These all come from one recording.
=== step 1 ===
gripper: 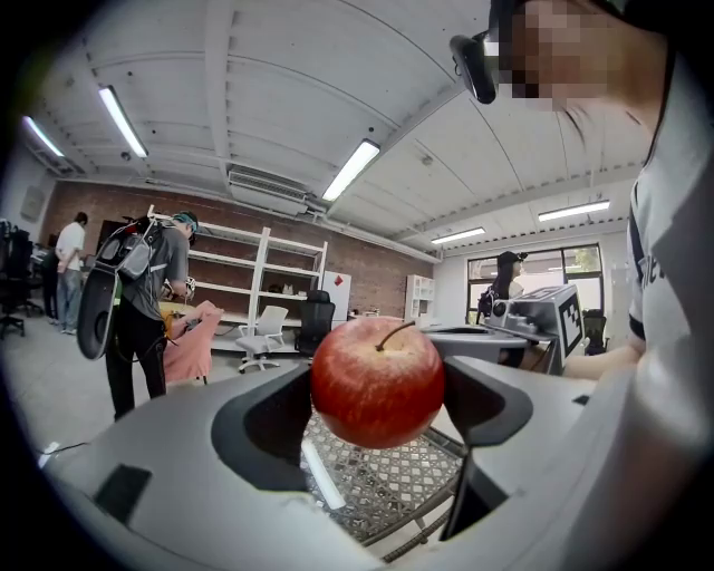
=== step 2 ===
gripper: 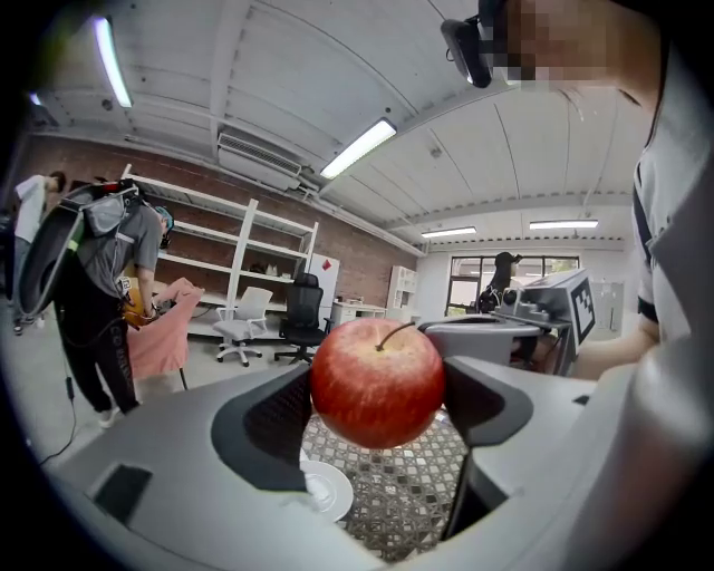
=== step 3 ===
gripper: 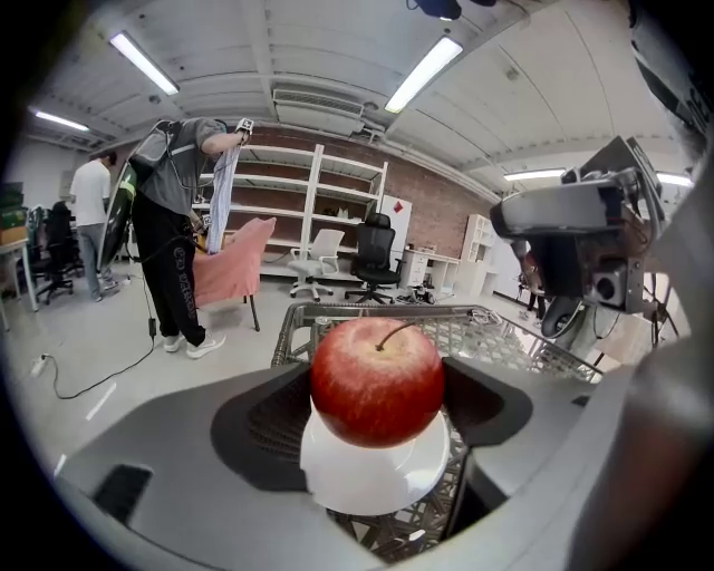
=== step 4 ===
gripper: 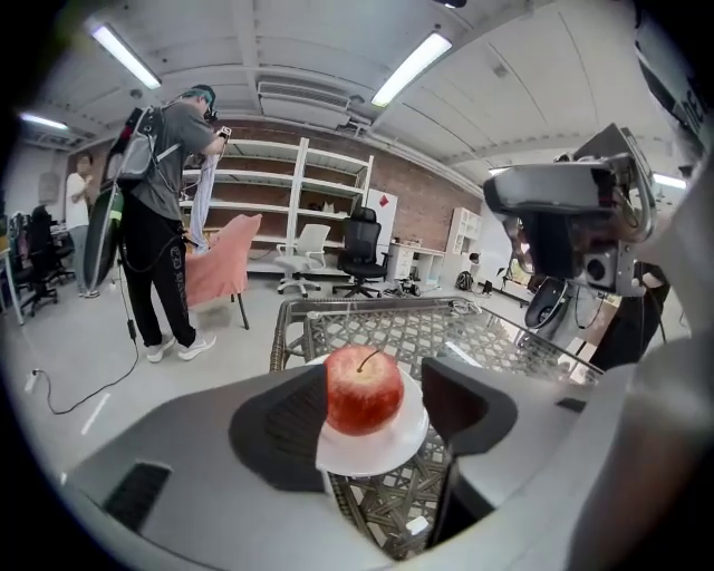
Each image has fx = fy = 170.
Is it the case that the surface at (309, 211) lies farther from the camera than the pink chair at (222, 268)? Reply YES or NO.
YES
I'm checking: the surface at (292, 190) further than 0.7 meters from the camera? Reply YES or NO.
YES
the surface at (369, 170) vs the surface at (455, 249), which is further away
The surface at (455, 249) is further.
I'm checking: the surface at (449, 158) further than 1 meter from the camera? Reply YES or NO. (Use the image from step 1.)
YES
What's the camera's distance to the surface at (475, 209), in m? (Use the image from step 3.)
Maybe 3.35 meters.
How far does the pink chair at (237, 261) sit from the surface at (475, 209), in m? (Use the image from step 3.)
It comes to 4.45 meters.
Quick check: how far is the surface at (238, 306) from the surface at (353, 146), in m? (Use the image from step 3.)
It comes to 2.74 meters.
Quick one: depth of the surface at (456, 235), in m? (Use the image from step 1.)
About 2.76 meters from the camera.
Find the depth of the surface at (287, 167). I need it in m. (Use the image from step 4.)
Close to 2.02 meters.
